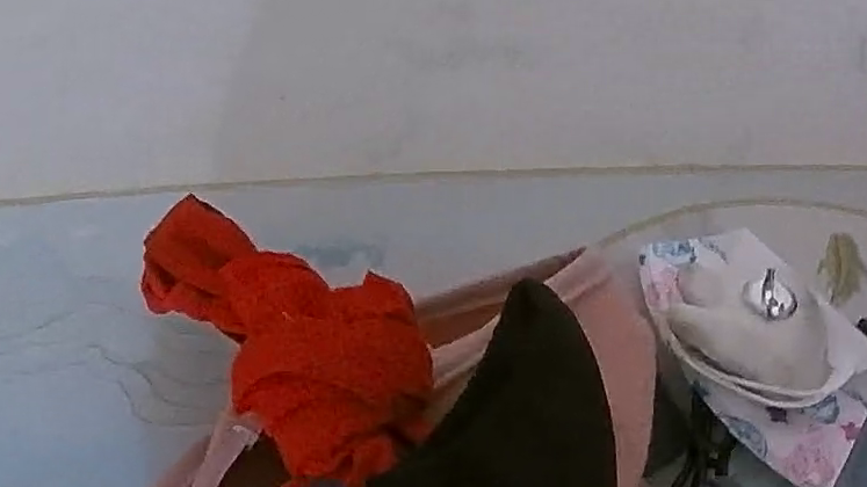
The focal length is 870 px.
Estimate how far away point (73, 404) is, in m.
0.275
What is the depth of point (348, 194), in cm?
34.7
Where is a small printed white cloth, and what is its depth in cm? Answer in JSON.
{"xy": [807, 448], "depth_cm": 26.5}
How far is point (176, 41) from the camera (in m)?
0.423
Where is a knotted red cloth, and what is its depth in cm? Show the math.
Position in the image: (330, 370)
Edges: (255, 420), (418, 328)
Size in the image = √((418 − 255)² + (420 − 328)²) = 187 px
Physical size ≈ 4.5 cm
Distance from the camera = focal length × physical size / size in the image = 870 × 4.5 / 187 = 20.9 cm
